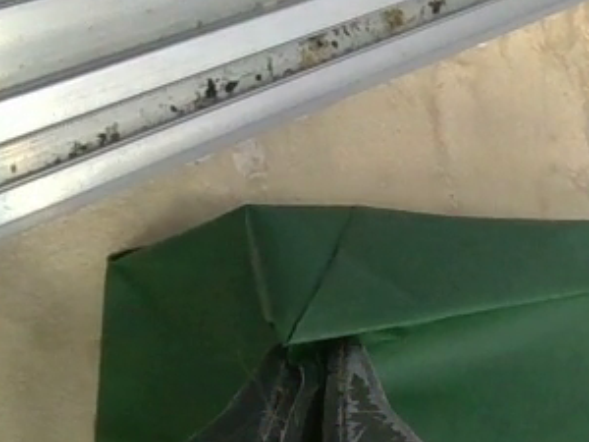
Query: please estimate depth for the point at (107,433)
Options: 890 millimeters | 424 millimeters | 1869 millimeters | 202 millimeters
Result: 202 millimeters
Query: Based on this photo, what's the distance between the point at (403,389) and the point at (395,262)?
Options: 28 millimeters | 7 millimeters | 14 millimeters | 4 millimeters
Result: 28 millimeters
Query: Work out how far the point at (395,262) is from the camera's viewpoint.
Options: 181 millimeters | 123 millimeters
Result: 181 millimeters
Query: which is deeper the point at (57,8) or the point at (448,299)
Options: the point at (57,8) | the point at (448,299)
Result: the point at (57,8)
